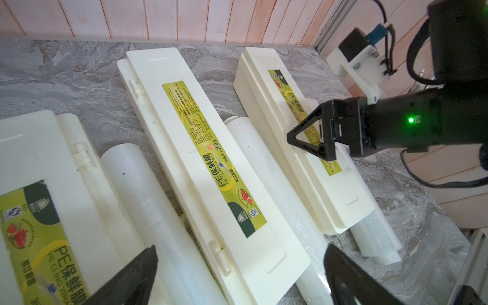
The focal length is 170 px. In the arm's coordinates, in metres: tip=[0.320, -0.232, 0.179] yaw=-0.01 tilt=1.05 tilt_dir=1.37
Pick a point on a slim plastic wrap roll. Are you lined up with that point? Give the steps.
Slim plastic wrap roll: at (183, 272)
Spot straight below the gripper: (213, 259)
Error right in the picture ~ -0.025 m
Error up in the picture ~ -0.010 m
Picture right, in the arm's axes = (cos(yaw), sin(yaw)) = (cos(-0.01), sin(-0.01)) = (1.000, -0.010)
Picture up, in the arm's axes = (-sin(yaw), cos(yaw)) = (0.010, 1.000)
Move = error right * picture right + error up * picture up = -0.025 * (1.000, -0.010) + (-0.010) * (0.010, 1.000) = (-0.025, -0.010) m
Target = tip + move = (0.320, -0.232) + (-0.025, -0.010) = (0.295, -0.242) m
Distance to move = sqrt((-0.025)**2 + (-0.010)**2) = 0.027 m
Lined up (within 0.02 m)? 0.027 >= 0.02, so no
